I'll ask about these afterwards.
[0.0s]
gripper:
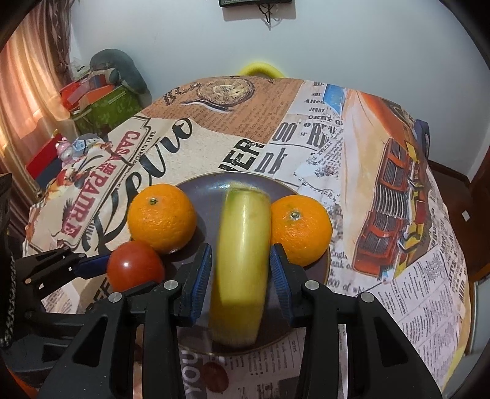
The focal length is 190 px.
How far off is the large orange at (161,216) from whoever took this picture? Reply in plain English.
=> By my estimate, the large orange at (161,216) is 0.145 m from the camera.
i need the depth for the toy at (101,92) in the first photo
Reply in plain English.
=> From the lens, the toy at (101,92) in the first photo is about 0.903 m away.
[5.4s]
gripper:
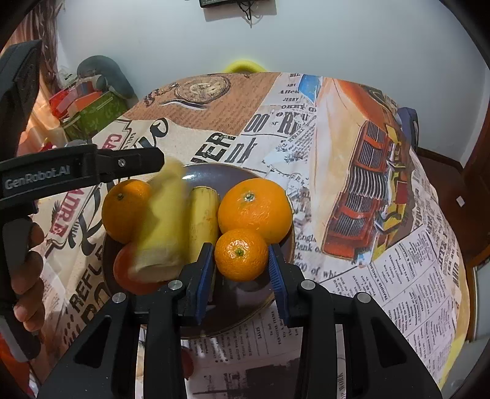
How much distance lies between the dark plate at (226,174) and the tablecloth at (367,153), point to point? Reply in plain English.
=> Measured in 3D, the distance from the dark plate at (226,174) to the tablecloth at (367,153) is 0.200 m.
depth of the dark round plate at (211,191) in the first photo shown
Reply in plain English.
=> Relative to the camera, the dark round plate at (211,191) in the first photo shown sits at a depth of 0.218 m.
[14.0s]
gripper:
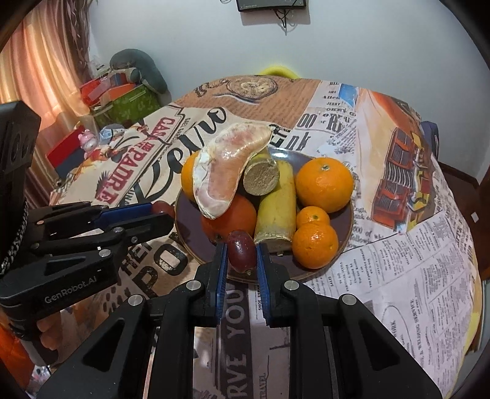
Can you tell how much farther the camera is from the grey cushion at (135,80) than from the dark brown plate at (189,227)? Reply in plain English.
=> The grey cushion at (135,80) sits deeper in the scene than the dark brown plate at (189,227), by 0.888 m.
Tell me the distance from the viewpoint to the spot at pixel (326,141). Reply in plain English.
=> By my estimate, the spot at pixel (326,141) is 0.272 m from the camera.
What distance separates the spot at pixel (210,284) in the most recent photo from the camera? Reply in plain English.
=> The camera is separated from the spot at pixel (210,284) in the most recent photo by 0.080 m.
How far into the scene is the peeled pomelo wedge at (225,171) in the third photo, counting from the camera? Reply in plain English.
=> Seen from the camera, the peeled pomelo wedge at (225,171) in the third photo lies at a depth of 0.153 m.
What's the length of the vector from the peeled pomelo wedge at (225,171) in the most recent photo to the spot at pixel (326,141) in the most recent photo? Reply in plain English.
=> The peeled pomelo wedge at (225,171) in the most recent photo and the spot at pixel (326,141) in the most recent photo are 0.206 m apart.
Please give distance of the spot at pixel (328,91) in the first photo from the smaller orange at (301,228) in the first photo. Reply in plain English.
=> The distance from the spot at pixel (328,91) in the first photo to the smaller orange at (301,228) in the first photo is 0.367 m.
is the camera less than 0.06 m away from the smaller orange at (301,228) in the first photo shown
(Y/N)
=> N
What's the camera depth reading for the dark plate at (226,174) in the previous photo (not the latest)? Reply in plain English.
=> The range from the camera to the dark plate at (226,174) in the previous photo (not the latest) is 0.218 m.
